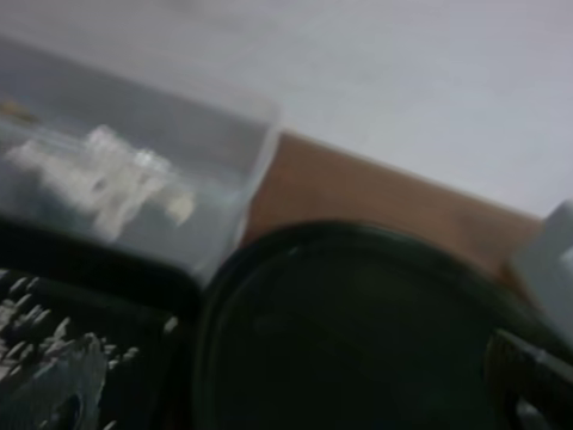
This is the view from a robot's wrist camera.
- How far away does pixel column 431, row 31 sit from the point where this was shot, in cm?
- Depth: 51.6 cm.
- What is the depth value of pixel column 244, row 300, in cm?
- Looks like 30.4 cm.
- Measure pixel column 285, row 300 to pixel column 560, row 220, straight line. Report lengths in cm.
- The distance is about 36.6 cm.
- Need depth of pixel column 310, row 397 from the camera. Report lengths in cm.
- Depth: 25.6 cm.
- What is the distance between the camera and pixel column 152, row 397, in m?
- Close to 0.225 m.
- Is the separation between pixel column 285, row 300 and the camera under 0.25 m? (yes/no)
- No
